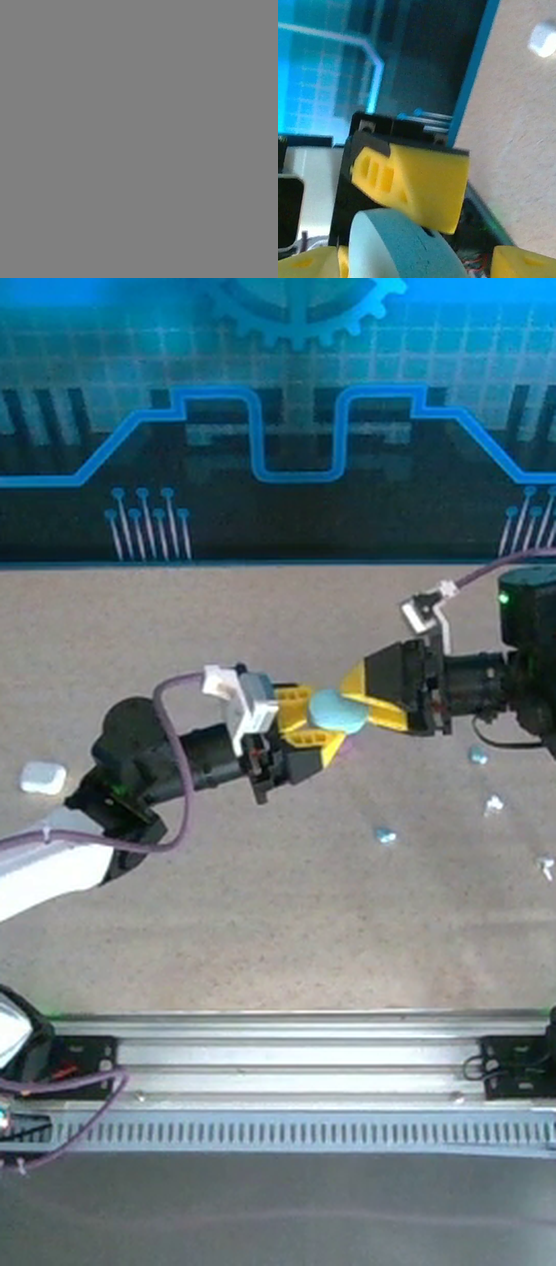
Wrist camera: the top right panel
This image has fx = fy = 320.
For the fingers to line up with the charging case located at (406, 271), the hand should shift 0.1 in to the left.
